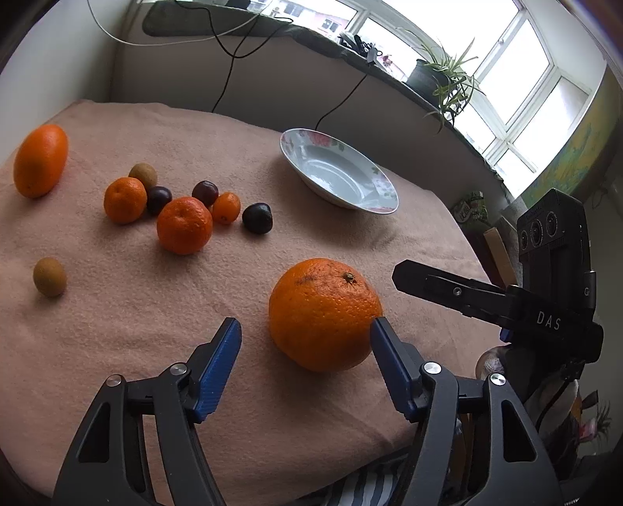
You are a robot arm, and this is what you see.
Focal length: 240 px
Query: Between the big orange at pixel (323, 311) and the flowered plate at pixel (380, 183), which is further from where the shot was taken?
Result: The flowered plate
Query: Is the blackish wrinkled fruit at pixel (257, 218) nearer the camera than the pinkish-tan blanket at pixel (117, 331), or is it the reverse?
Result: The pinkish-tan blanket
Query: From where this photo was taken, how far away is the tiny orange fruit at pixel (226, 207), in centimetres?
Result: 18.4cm
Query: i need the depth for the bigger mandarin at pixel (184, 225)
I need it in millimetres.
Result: 140mm
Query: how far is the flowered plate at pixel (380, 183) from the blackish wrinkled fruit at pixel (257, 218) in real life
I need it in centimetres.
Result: 22.2cm
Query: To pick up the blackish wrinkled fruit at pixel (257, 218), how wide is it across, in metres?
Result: 0.026m
